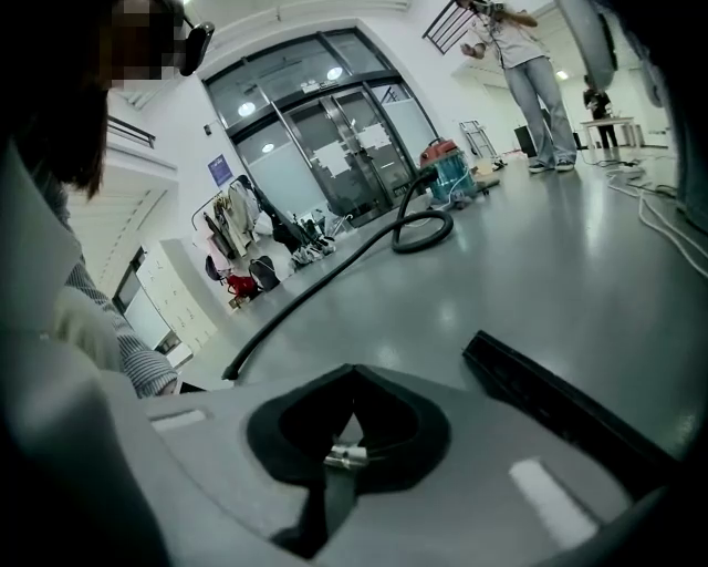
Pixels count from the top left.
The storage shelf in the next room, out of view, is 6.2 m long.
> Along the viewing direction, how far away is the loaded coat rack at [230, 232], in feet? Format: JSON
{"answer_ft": 5.4}
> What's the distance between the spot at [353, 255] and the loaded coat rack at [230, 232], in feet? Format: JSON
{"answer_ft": 5.6}
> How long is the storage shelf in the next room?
The storage shelf in the next room is 6.2 m long.
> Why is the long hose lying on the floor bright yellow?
The hose on the floor is black, not bright yellow.
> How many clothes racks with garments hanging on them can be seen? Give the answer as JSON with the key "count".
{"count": 1}
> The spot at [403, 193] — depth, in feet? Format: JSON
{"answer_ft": 8.7}
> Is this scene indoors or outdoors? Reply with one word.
Indoors
